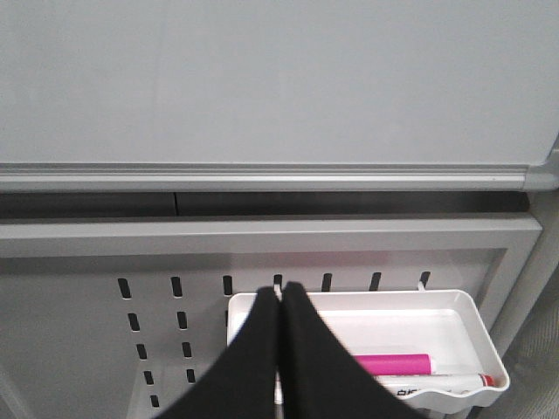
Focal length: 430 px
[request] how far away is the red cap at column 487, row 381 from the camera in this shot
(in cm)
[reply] 30.2 centimetres.
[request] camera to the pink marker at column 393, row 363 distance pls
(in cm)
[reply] 31.1 centimetres.
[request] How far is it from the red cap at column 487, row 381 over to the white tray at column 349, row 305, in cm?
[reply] 10.8 centimetres.
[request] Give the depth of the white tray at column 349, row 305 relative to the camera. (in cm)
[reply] 34.9 centimetres.
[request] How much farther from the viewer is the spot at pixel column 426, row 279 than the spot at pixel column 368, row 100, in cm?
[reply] 10.8 centimetres.
